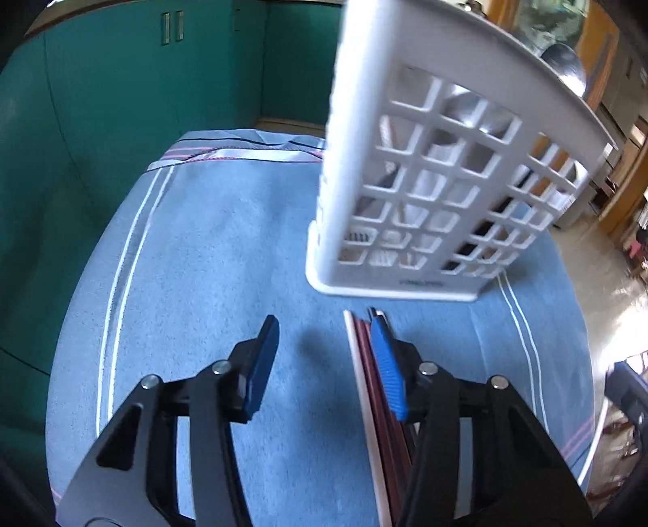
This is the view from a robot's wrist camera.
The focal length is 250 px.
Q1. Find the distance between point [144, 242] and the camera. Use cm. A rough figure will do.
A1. 15

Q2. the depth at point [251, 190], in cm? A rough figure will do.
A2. 20

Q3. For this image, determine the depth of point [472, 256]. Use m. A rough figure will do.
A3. 0.12

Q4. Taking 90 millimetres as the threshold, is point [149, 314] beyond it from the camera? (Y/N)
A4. Y

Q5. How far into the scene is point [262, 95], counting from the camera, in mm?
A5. 1118

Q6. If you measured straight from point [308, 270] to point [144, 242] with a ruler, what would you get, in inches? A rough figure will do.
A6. 5

